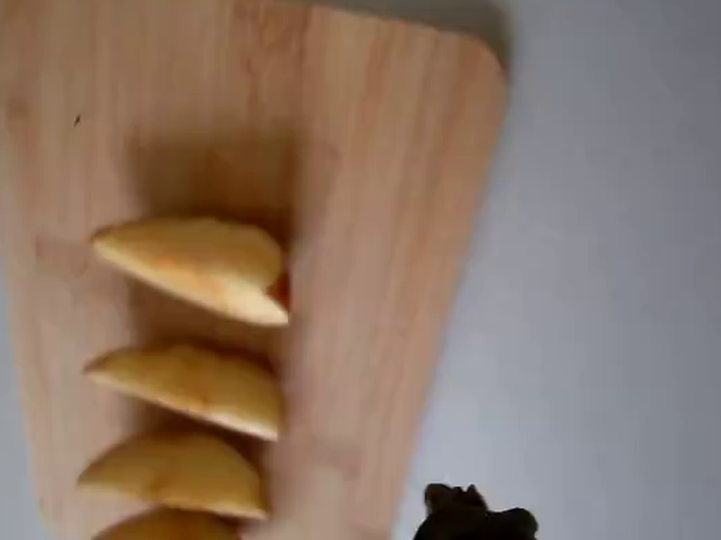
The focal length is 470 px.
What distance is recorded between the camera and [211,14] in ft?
0.539

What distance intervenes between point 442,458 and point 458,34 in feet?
0.537

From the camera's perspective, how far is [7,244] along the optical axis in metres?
0.201

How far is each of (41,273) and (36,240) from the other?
16 millimetres

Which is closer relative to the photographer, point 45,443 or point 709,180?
point 709,180

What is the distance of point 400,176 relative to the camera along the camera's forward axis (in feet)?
0.569

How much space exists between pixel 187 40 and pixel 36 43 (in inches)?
2.42

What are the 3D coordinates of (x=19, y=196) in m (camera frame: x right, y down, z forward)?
(-0.146, -0.032, 0.194)

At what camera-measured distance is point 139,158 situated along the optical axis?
182 millimetres

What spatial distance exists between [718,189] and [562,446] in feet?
0.353

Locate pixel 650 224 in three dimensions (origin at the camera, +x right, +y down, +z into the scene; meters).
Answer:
(0.095, -0.014, 0.172)

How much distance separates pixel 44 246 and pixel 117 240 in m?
0.058

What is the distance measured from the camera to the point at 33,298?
20.8 centimetres

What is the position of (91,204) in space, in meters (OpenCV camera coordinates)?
(-0.112, -0.027, 0.190)

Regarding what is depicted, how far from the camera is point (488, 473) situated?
21.0 cm

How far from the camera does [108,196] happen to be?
188 millimetres

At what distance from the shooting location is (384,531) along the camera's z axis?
0.740 ft

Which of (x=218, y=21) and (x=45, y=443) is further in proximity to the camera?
(x=45, y=443)

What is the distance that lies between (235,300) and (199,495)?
10.0cm

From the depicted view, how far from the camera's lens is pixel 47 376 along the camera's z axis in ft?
0.727
